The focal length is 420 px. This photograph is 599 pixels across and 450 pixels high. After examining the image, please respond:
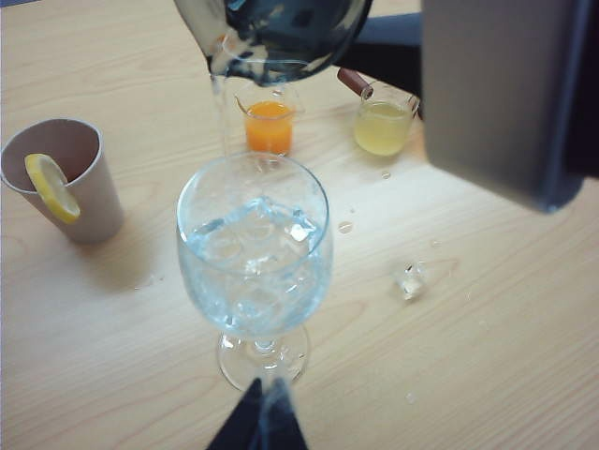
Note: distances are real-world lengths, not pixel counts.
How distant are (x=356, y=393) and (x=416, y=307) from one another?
9.3cm

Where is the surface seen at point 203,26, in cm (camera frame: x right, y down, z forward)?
(-3.2, -6.2, 13.3)

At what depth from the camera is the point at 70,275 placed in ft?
1.222

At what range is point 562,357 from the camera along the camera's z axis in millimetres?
360

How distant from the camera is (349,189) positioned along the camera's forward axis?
0.444 m

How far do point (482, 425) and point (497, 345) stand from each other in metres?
0.068

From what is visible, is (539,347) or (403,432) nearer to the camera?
(403,432)

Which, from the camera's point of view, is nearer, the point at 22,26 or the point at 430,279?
the point at 430,279

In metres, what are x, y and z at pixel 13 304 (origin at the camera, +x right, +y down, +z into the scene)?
(-0.245, 0.065, 0.355)

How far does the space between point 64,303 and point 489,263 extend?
1.251 feet

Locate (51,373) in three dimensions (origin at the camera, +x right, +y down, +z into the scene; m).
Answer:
(-0.197, 0.113, 0.328)

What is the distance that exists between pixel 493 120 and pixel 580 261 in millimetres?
429

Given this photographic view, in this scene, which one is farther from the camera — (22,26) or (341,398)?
(22,26)

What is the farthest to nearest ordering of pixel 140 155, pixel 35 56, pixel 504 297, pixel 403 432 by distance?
1. pixel 35 56
2. pixel 140 155
3. pixel 504 297
4. pixel 403 432

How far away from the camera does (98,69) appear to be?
0.519 meters

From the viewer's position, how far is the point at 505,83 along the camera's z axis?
0.178 feet

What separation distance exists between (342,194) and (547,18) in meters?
0.394

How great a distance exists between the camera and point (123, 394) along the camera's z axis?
32.3cm

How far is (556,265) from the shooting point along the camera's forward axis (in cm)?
40.9

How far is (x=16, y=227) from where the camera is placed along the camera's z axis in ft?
1.292

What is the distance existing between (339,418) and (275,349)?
7.2cm

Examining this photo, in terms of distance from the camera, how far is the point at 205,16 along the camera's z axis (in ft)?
0.434

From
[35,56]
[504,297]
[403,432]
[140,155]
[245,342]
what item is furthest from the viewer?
[35,56]
